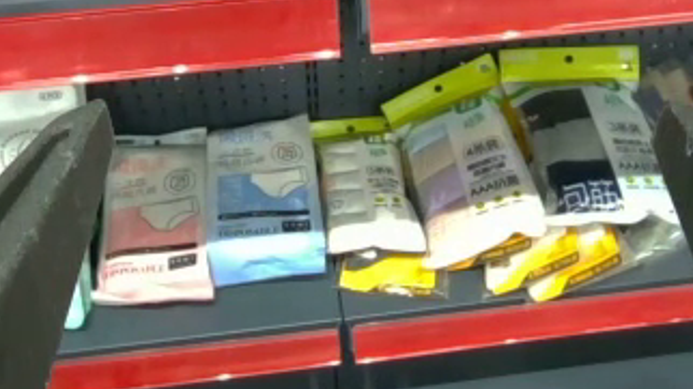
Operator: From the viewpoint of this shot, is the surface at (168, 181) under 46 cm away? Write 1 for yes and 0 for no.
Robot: 0
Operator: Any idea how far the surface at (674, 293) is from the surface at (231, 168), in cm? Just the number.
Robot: 46.2
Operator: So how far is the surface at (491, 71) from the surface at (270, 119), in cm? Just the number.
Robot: 25.6
